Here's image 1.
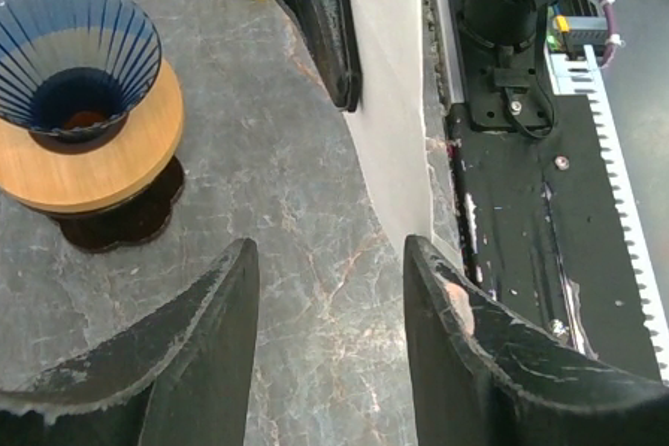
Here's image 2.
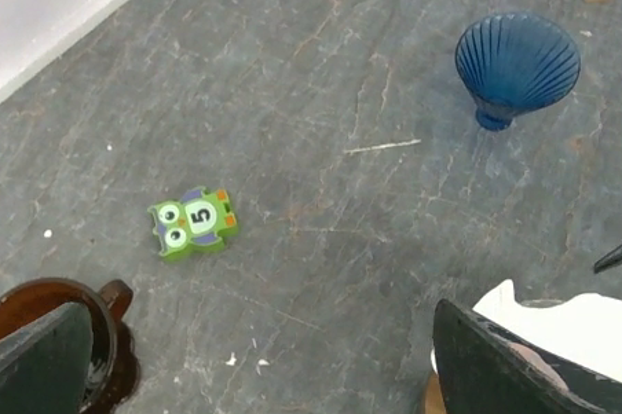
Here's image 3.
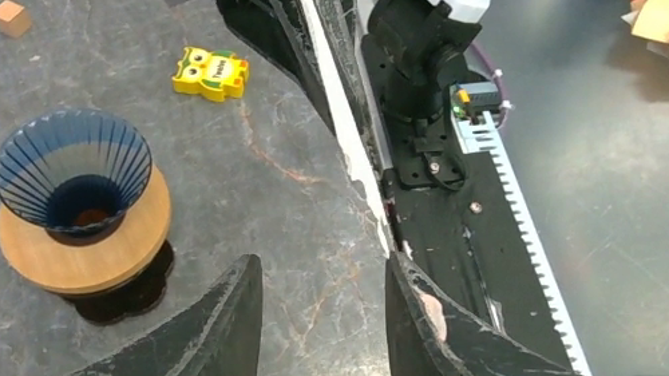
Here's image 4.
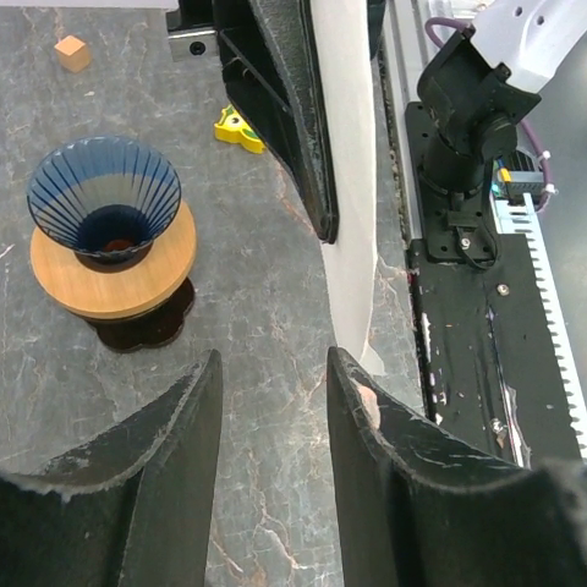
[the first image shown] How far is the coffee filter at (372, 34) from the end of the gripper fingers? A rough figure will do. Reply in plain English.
Distance from the claw tips to the coffee filter at (372, 34) is estimated at 0.05 meters.
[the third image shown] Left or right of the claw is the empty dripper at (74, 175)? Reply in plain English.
To reach the empty dripper at (74, 175), the hand has to go left.
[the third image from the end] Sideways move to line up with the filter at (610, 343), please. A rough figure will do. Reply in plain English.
The lateral move that lines the hand up with the filter at (610, 343) is 0.15 meters to the right.
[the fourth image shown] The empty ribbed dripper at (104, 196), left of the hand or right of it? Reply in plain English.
Relative to the end effector, the empty ribbed dripper at (104, 196) falls on the left.
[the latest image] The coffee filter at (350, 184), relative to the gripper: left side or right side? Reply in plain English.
Relative to my fingers, the coffee filter at (350, 184) is on my right.
